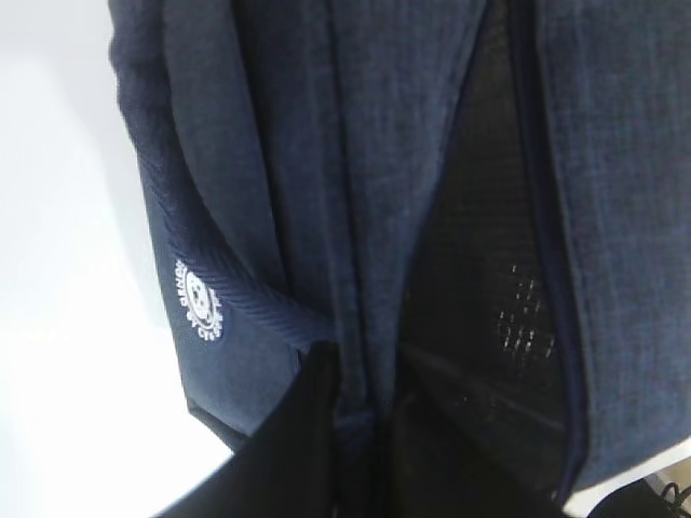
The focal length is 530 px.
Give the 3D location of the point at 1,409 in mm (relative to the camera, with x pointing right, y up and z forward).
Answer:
(-224, -109, 348)

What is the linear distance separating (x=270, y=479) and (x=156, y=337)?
30.6 cm

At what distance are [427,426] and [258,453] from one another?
1.02 inches

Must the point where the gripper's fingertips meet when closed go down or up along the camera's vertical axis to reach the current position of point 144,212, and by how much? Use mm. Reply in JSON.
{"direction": "up", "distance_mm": 54}

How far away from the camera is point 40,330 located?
1.126 ft

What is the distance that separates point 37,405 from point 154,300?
0.337ft

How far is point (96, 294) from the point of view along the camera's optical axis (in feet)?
1.126

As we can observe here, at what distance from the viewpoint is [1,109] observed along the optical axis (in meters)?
0.323

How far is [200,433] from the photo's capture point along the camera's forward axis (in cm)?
36.1

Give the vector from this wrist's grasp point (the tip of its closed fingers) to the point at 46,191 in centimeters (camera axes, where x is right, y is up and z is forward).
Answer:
(-18.8, 6.6, 21.2)

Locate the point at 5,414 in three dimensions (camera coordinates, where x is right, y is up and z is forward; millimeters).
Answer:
(-221, -113, 349)

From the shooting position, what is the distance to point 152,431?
1.176 feet

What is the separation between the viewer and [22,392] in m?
0.348

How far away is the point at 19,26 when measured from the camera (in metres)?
0.317

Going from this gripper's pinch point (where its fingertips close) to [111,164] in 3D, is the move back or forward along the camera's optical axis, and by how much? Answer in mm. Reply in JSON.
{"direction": "forward", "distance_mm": 213}

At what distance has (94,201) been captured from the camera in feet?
1.100

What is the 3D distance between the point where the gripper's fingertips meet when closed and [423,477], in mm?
51

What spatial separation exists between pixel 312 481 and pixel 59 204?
12.67 inches

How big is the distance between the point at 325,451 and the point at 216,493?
0.017m

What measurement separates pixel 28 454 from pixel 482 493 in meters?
0.382

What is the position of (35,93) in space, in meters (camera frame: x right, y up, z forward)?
(-0.188, 0.089, 0.323)

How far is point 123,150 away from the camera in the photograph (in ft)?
1.091
